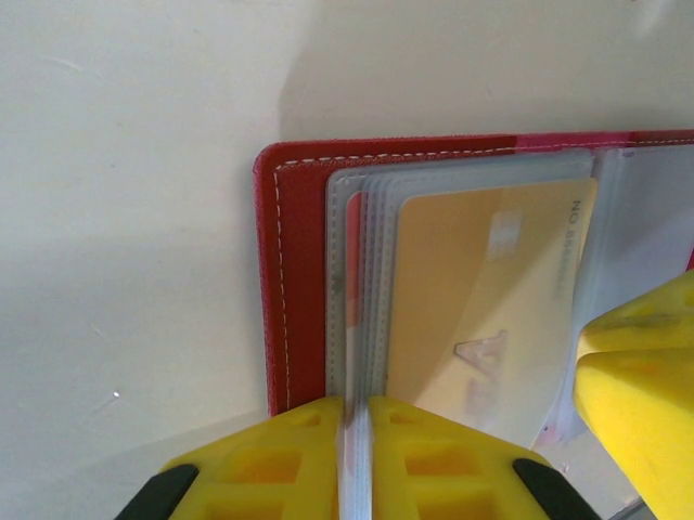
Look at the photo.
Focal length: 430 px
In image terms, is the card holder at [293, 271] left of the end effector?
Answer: Yes
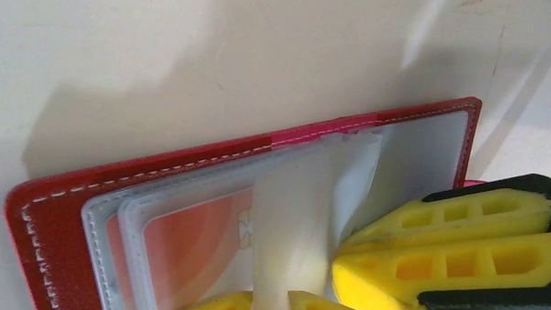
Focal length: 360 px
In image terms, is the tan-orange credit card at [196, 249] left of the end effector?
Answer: Yes
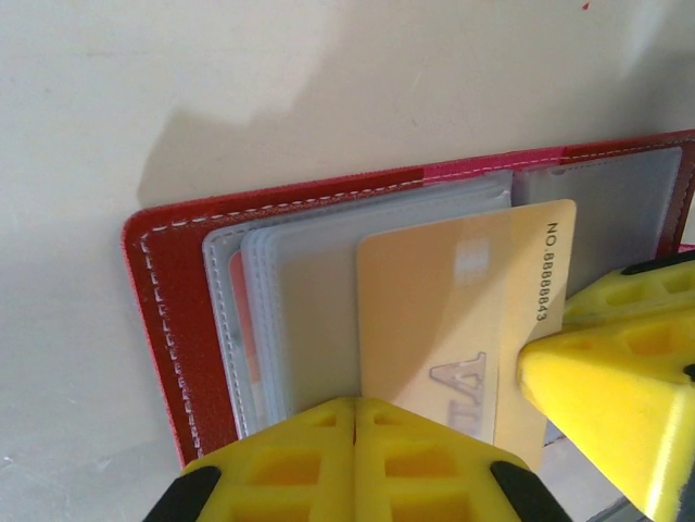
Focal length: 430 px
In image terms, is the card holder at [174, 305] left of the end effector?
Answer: Yes
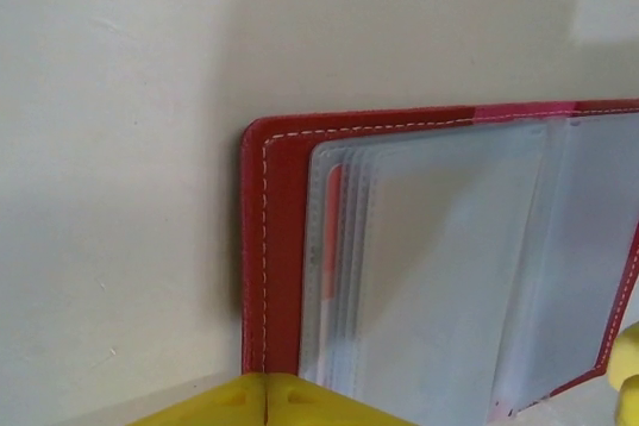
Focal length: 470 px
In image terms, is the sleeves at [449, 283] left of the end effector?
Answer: No
